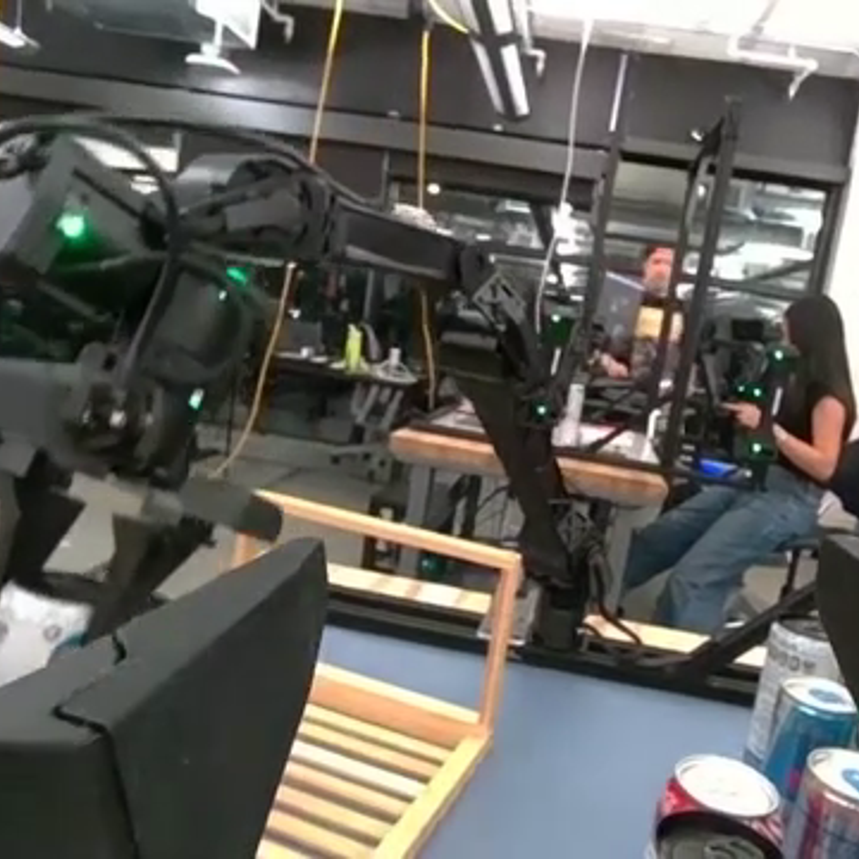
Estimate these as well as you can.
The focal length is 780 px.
How far apart are the fingertips and the slim can seen at <814, 707>, in inches? Leave out the unit.
17.6
